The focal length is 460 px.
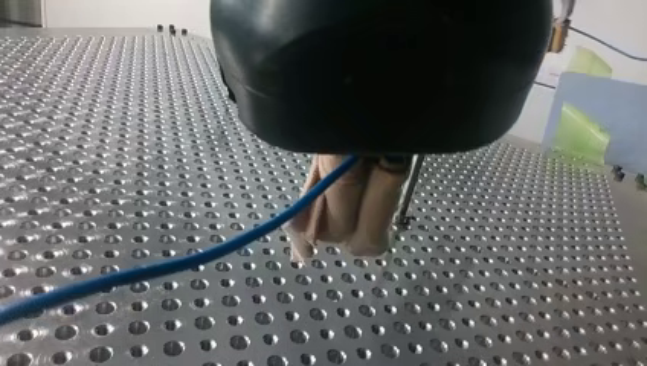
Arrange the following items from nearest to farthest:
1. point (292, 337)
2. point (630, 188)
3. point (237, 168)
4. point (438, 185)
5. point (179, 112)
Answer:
point (292, 337) < point (237, 168) < point (438, 185) < point (179, 112) < point (630, 188)

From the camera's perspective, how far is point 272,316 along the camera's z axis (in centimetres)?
23.4

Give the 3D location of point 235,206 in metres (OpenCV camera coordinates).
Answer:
(-0.065, 0.006, 0.324)

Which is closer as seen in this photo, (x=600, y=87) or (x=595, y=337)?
(x=595, y=337)

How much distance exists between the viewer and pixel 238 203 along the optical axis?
0.325 m

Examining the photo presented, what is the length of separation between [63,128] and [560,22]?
445mm

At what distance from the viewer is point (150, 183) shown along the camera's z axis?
32.4cm

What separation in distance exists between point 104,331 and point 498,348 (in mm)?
197

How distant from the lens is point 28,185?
29.2 cm

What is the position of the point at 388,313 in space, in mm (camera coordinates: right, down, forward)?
(33, 64, 254)

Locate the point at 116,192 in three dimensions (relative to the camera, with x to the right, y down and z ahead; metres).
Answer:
(-0.140, -0.003, 0.308)

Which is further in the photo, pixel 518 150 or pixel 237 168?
pixel 518 150

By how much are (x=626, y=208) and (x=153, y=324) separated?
18.96 inches

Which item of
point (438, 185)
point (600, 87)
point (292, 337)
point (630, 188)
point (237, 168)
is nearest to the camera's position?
point (292, 337)

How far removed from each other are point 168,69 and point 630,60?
973 millimetres

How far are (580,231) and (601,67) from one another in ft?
2.507

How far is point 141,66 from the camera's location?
1.924 ft

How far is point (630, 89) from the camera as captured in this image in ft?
3.172

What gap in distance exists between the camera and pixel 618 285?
0.336m

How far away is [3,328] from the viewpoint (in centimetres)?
19.4

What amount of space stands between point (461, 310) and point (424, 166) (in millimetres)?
224

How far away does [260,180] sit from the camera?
36.8 cm

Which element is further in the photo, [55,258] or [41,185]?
[41,185]
